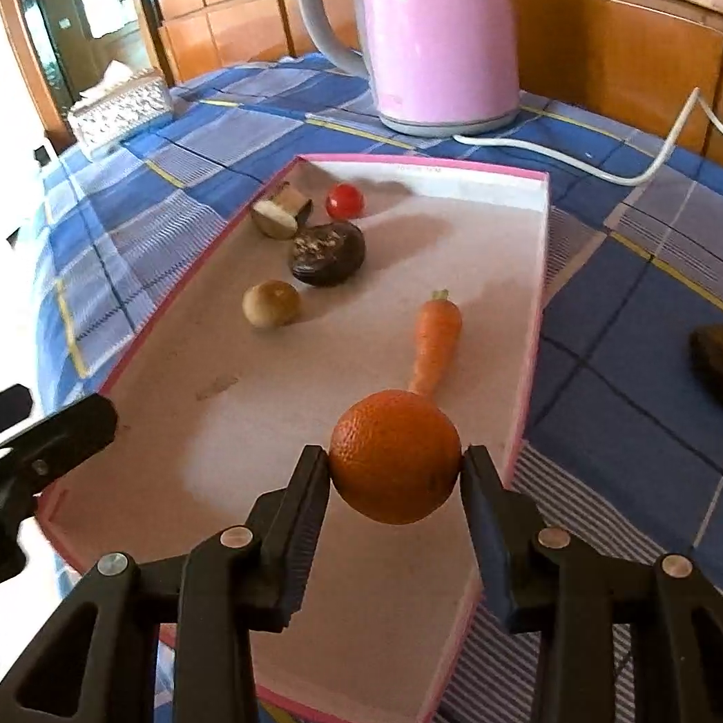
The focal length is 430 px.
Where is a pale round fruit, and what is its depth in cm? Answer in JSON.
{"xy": [271, 304], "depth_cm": 20.3}
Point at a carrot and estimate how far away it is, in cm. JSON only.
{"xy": [438, 345], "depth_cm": 18.3}
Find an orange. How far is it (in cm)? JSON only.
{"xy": [395, 456], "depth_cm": 10.7}
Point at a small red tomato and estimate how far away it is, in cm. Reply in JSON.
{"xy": [345, 200], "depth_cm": 26.2}
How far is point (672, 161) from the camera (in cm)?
30.4
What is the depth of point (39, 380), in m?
0.24
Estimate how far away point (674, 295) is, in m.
0.21
